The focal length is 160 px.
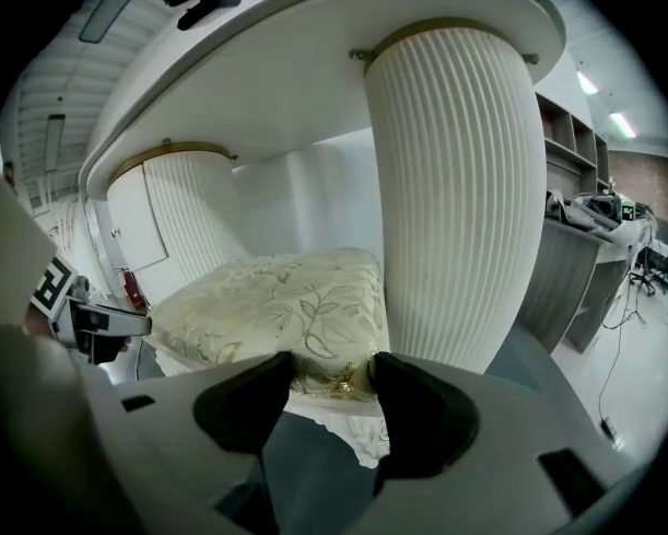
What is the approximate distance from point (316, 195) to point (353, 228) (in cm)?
19.9

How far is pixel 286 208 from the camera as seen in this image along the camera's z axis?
63.4 centimetres

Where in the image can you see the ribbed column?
(459, 189)

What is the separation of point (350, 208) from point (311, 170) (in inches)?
8.21

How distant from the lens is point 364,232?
68.2cm

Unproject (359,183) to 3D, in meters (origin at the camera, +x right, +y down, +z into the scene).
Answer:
(0.095, -0.314, 0.575)

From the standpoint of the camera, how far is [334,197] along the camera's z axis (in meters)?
0.61

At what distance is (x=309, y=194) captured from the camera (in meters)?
0.60

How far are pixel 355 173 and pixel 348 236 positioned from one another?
0.838 feet

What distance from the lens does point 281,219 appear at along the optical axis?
656 millimetres

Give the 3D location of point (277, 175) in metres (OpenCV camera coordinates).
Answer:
(-0.214, -0.350, 0.562)

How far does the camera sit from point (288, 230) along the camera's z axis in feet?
2.24

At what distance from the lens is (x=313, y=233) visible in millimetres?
693

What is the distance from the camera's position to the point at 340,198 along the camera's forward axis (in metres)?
0.61
